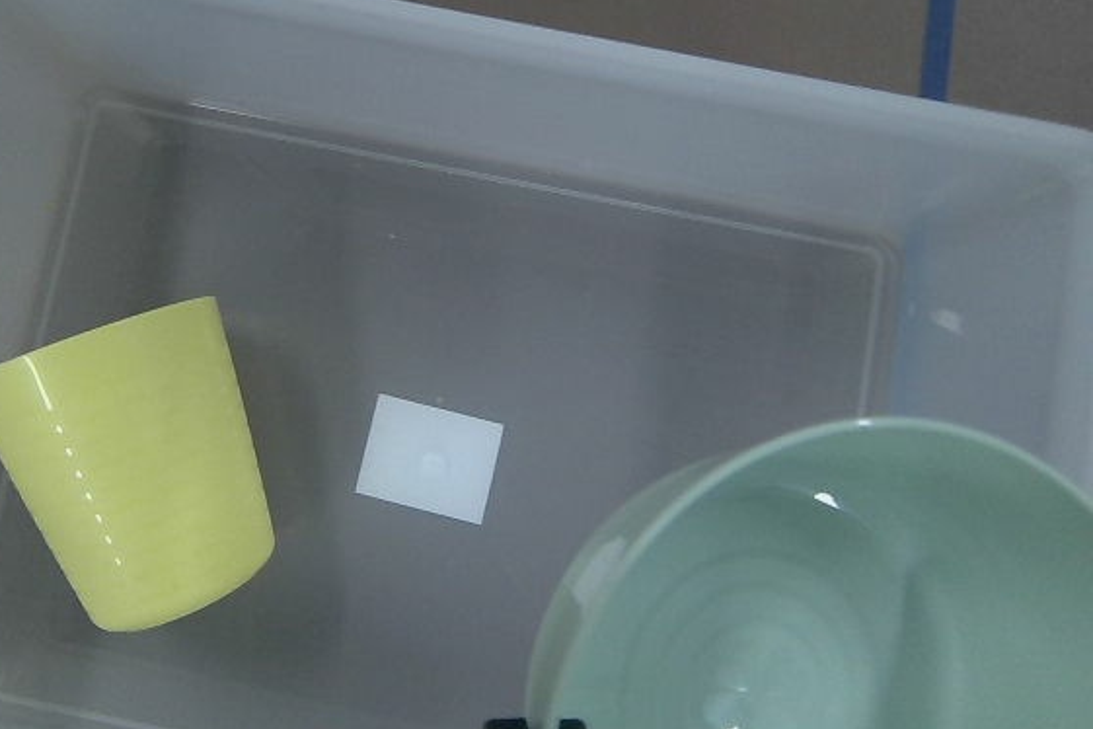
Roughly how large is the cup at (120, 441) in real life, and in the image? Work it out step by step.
Physical span ≈ 8.3 cm
Opposite edges: (85, 334), (179, 615)
Apparent span = sqrt((179 - 85)^2 + (615 - 334)^2) = 296 px
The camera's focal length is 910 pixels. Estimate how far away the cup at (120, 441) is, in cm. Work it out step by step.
Depth = focal length * physical span / apparent span = 910 * 8.3 / 296 = 25.5 cm
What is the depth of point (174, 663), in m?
0.31
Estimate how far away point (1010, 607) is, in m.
0.20
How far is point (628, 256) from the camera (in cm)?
32.2
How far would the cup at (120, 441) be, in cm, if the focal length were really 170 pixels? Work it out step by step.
Depth = focal length * physical span / apparent span = 170 * 8.3 / 296 = 4.8 cm
